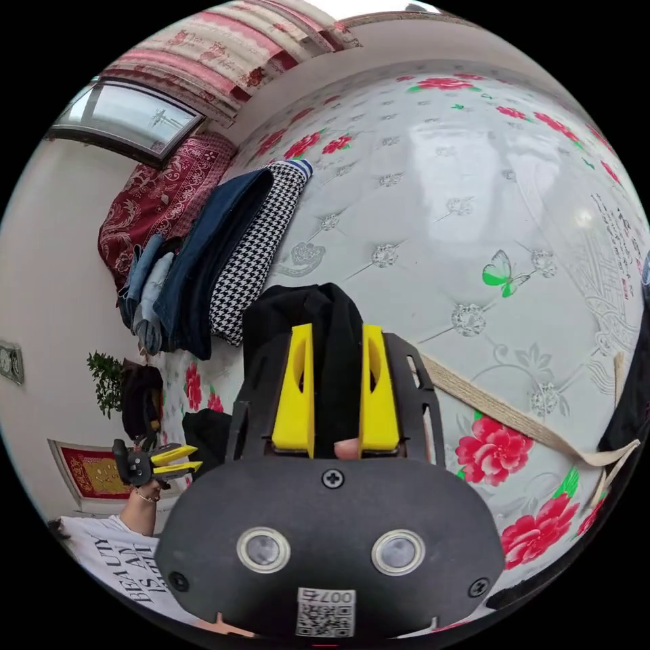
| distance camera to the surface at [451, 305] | 22.6cm. |
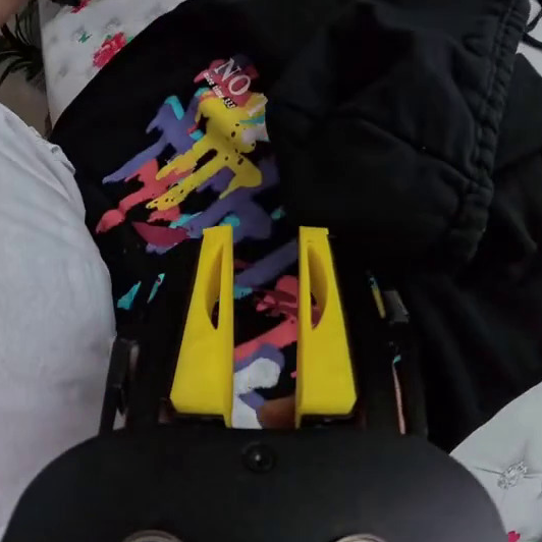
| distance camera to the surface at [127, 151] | 35.3cm. |
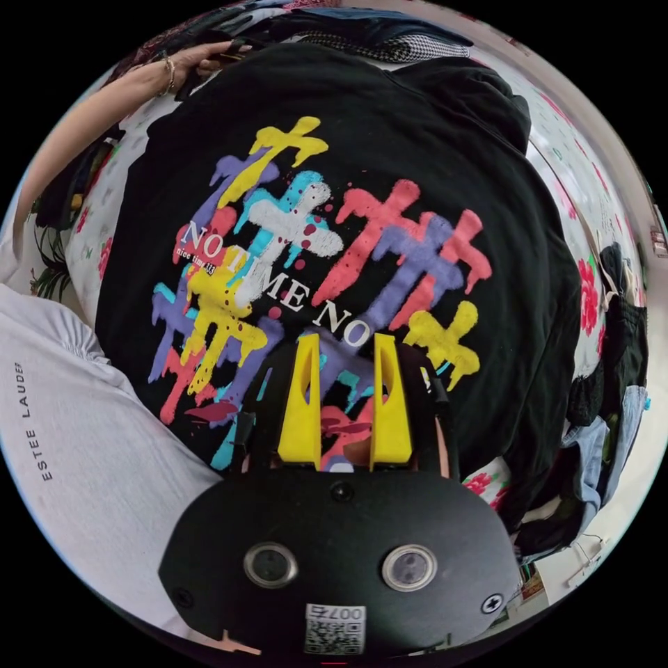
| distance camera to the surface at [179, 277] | 19.7cm. |
